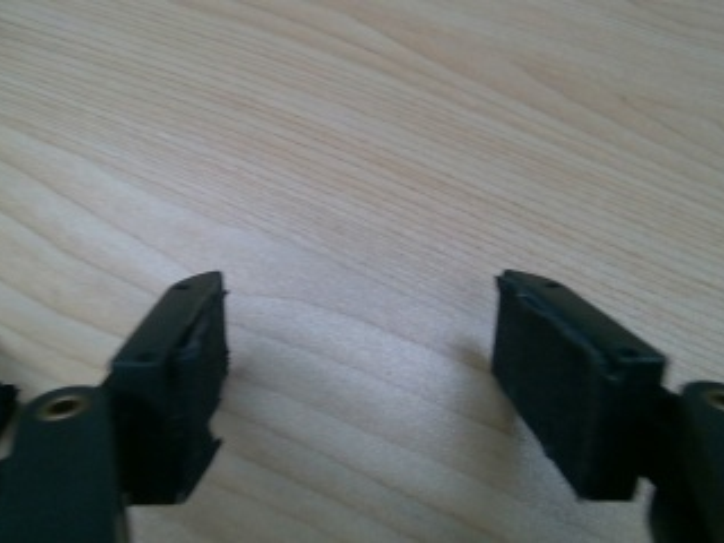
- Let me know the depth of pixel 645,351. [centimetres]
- 6.6cm or so.
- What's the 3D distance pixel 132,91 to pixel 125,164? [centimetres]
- roughly 3.1cm
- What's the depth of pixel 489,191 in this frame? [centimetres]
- 13.9cm, roughly.
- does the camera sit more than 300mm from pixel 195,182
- No
